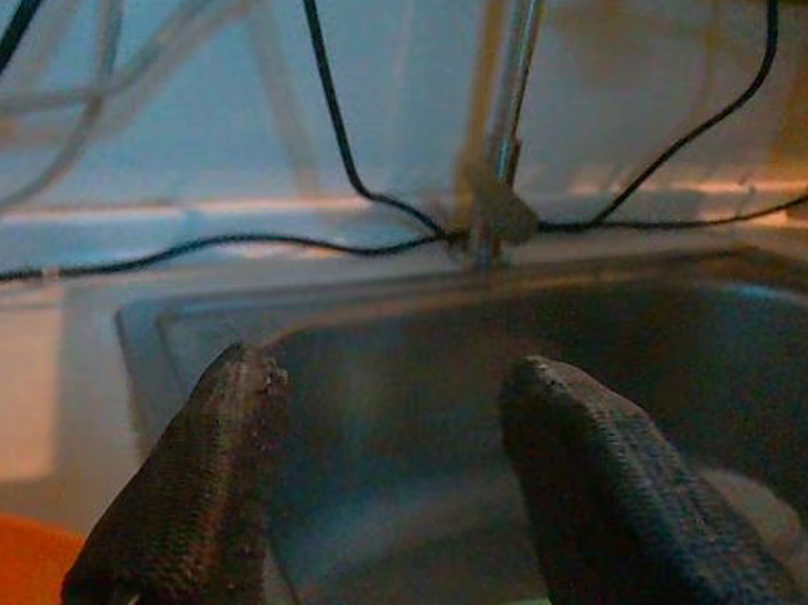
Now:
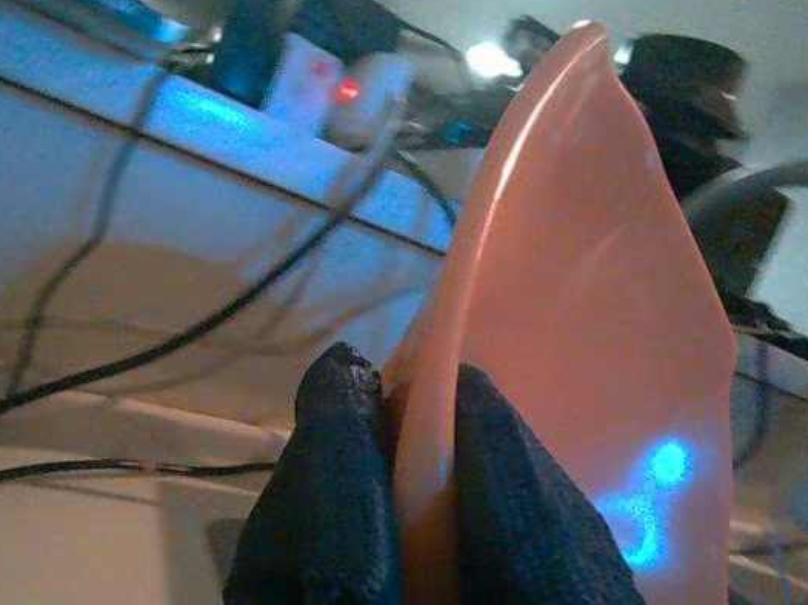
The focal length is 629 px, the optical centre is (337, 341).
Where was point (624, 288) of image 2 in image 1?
out of view
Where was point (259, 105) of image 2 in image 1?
out of view
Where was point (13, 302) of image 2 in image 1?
out of view
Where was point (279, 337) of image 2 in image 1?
[148, 96]
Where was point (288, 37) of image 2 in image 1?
out of view
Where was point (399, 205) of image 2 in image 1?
out of view
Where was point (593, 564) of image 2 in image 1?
on the gripper
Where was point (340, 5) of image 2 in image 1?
out of view
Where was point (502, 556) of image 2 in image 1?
on the gripper
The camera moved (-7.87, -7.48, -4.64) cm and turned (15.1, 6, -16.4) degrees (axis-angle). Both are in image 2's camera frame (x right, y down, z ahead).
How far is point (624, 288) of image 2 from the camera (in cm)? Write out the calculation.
In image 1: out of view, so can't triangulate
Depth by eye: about 16.1 cm
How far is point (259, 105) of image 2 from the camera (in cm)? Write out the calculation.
In image 1: out of view, so can't triangulate
Depth by eye: about 41.9 cm
